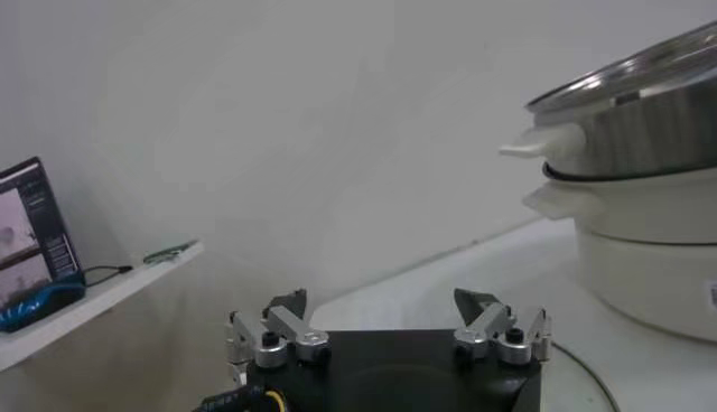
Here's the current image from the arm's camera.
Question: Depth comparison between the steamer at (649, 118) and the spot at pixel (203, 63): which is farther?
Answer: the spot at pixel (203, 63)

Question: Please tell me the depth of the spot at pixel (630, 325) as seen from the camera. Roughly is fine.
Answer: 335 mm

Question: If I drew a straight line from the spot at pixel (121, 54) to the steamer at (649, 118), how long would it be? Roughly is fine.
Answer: 780 mm

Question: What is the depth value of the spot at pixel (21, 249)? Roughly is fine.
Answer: 655 mm

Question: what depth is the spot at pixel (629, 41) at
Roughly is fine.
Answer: 601 mm

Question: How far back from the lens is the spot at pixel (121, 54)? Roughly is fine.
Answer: 656 mm

